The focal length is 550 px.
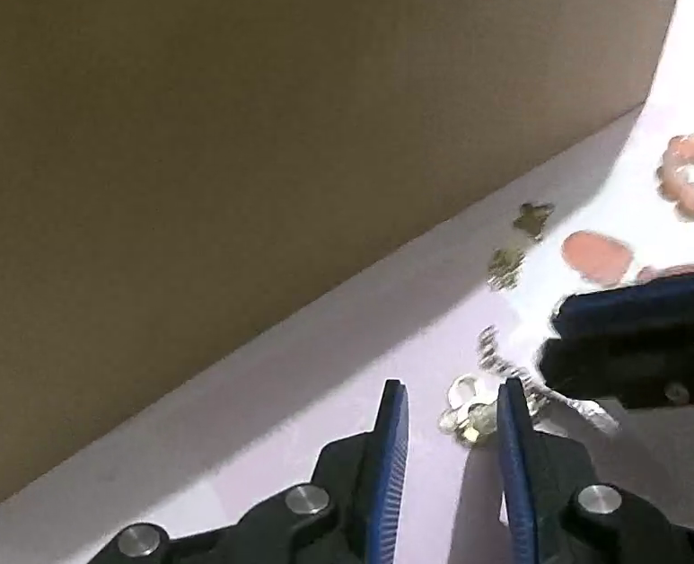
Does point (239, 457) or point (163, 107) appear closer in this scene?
point (163, 107)

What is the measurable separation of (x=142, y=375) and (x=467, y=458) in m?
0.08

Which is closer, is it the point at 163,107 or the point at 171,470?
the point at 163,107

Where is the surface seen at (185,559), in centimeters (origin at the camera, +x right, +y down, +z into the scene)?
(-2.7, 4.2, 7.5)

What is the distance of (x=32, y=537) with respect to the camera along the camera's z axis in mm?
123

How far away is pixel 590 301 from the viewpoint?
0.345 ft

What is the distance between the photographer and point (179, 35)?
0.08 m

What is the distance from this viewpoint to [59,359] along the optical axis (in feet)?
0.37

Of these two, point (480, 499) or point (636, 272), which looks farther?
point (636, 272)

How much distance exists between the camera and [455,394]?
13.7cm

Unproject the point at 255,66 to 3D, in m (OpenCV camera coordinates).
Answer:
(-0.018, -0.038, 0.093)

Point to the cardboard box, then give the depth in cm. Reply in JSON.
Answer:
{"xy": [235, 94], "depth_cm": 9.5}

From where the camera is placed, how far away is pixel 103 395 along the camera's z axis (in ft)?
0.42

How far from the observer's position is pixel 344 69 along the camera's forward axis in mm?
105

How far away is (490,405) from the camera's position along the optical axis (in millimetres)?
134

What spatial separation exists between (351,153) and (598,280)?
8.4 cm

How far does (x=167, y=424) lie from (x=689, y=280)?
0.13 m

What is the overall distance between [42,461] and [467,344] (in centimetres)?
12.3
